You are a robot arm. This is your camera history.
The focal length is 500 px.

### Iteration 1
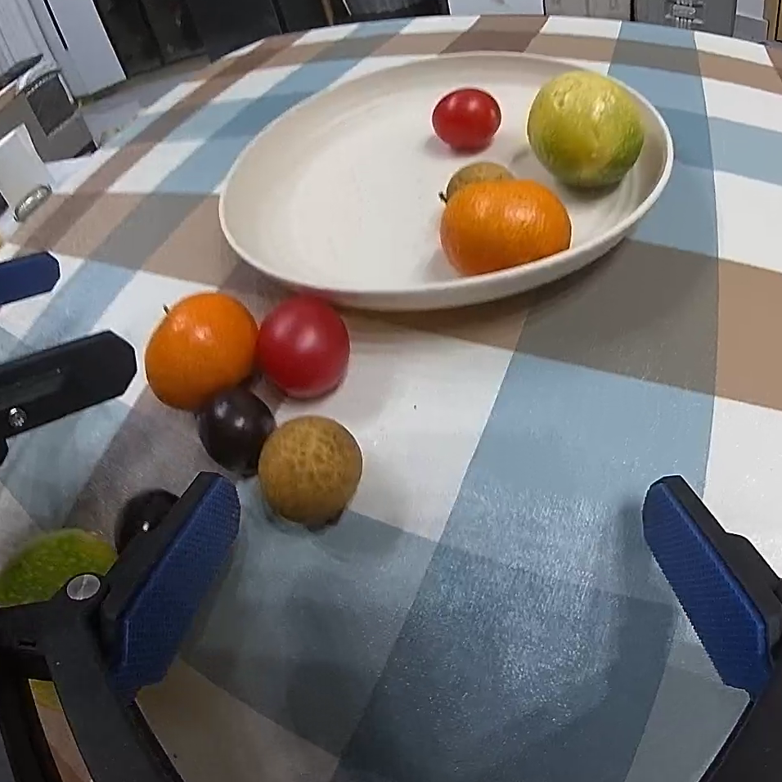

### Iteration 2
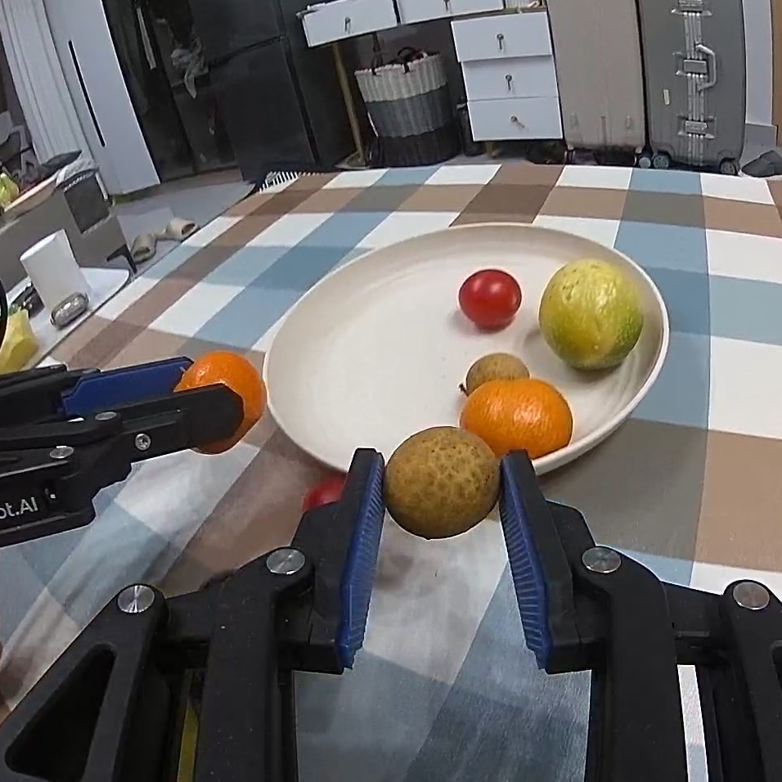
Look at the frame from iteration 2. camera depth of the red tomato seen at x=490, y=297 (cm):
25.2
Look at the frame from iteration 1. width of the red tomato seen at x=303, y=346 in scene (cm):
2.8
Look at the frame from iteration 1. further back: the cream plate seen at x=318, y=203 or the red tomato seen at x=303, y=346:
cream plate
